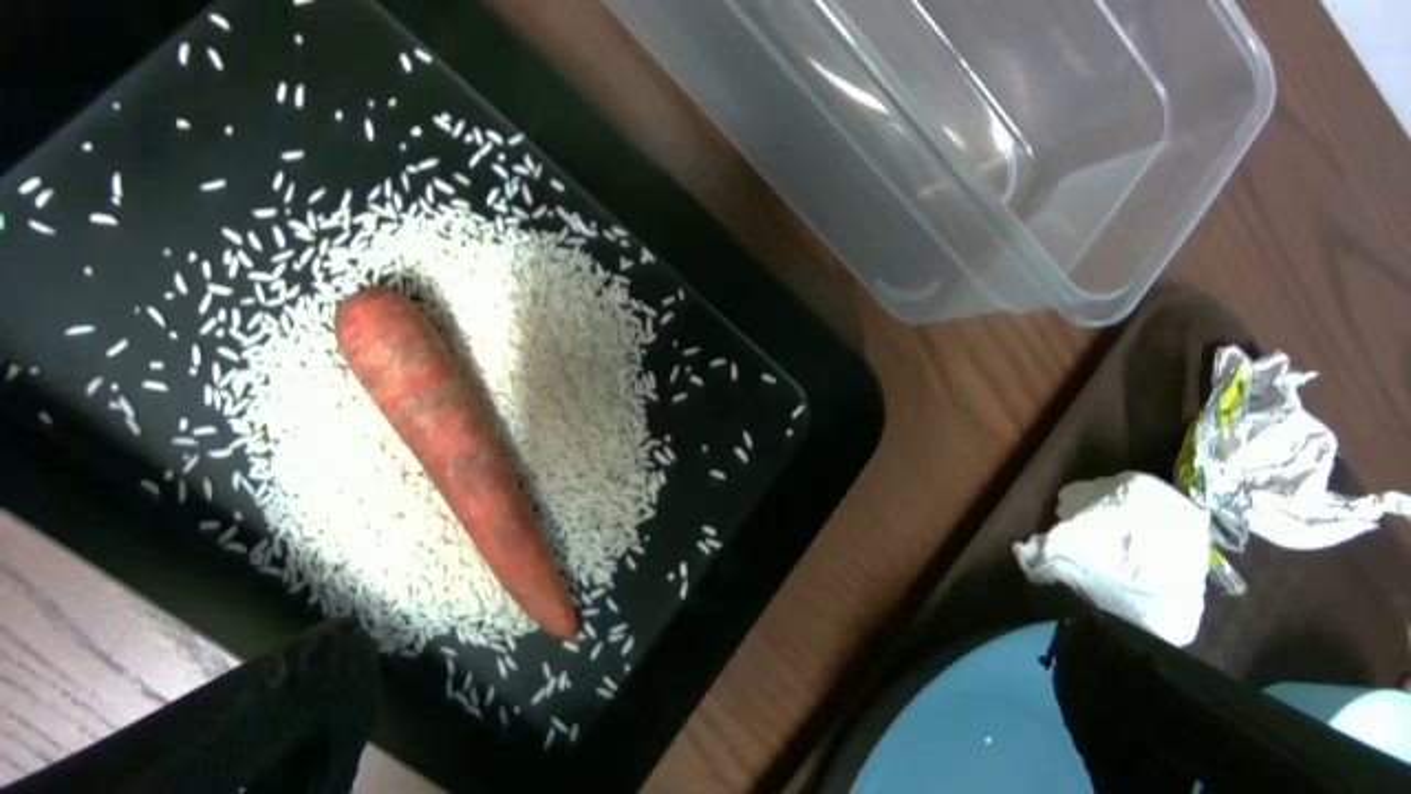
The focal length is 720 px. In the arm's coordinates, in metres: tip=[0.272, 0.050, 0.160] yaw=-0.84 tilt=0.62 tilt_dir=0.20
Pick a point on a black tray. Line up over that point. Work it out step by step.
Black tray: at (71, 459)
Where the gripper would land: (545, 523)
Offset right in the picture ≈ -0.137 m
Offset up in the picture ≈ 0.021 m
Picture right, in the arm's axes = (cos(yaw), sin(yaw)) = (cos(-0.84), sin(-0.84)) = (0.667, -0.745)
Picture up, in the arm's axes = (-sin(yaw), cos(yaw)) = (0.745, 0.667)
Move = offset right × picture right + offset up × picture up = -0.137 × (0.667, -0.745) + 0.021 × (0.745, 0.667) = (-0.076, 0.116) m
New position = tip + move = (0.272, 0.050) + (-0.076, 0.116) = (0.196, 0.166) m
Length of the move = √((-0.076)² + 0.116²) = 0.139 m
Lined up before moving (within 0.02 m)? 0.139 ≥ 0.02, so no
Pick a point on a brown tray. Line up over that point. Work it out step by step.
Brown tray: at (1315, 627)
Where the gripper would land: (545, 523)
Offset right in the picture ≈ 0.405 m
Offset up in the picture ≈ -0.064 m
Picture right, in the arm's axes = (cos(yaw), sin(yaw)) = (cos(-0.84), sin(-0.84)) = (0.667, -0.745)
Picture up, in the arm's axes = (-sin(yaw), cos(yaw)) = (0.745, 0.667)
Move = offset right × picture right + offset up × picture up = 0.405 × (0.667, -0.745) + (-0.064) × (0.745, 0.667) = (0.222, -0.344) m
New position = tip + move = (0.272, 0.050) + (0.222, -0.344) = (0.494, -0.294) m
Length of the move = √(0.222² + (-0.344)²) = 0.409 m
Lined up before moving (within 0.02 m)? 0.409 ≥ 0.02, so no
